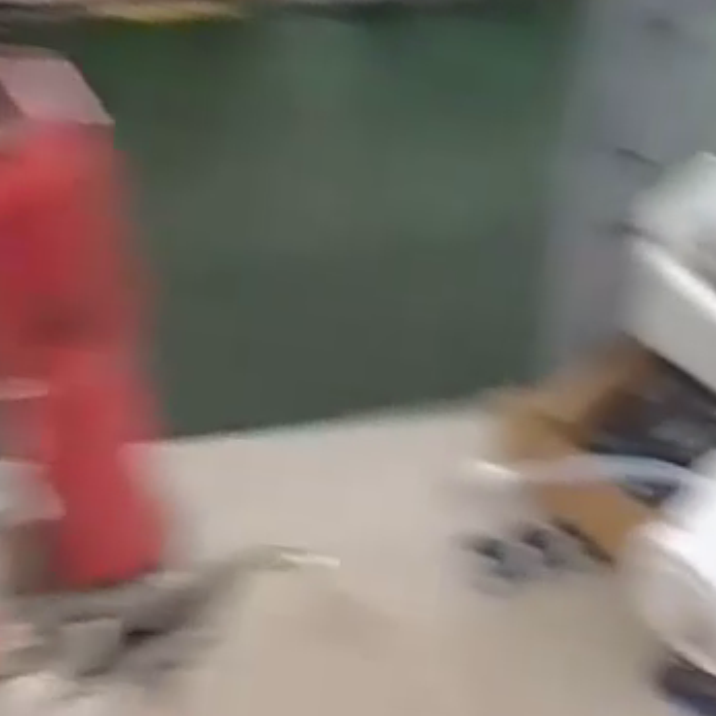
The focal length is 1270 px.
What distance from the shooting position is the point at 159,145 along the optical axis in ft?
2.839

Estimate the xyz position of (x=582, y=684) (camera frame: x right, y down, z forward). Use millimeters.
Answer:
(90, 130, 500)

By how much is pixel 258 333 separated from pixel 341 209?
0.347ft

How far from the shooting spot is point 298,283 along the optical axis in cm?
89.9

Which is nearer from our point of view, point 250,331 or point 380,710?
point 380,710

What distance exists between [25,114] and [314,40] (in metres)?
0.698

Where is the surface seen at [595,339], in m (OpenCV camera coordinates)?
(0.115, -0.009, 0.609)

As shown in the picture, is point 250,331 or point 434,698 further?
point 250,331

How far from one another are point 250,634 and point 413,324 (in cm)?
45.2

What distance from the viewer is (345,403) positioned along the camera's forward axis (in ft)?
2.970

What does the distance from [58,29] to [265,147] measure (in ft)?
0.504

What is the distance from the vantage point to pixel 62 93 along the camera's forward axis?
0.245 meters

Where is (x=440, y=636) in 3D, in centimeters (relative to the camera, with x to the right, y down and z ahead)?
(3.3, 11.1, 50.5)

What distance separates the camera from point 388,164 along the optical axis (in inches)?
35.95

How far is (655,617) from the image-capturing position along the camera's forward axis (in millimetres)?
481

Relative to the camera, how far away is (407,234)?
913mm

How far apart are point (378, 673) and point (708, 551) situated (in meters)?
0.136

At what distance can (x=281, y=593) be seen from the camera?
0.495m

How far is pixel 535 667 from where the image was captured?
50.3 centimetres

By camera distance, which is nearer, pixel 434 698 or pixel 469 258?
pixel 434 698

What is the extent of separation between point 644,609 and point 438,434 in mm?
166
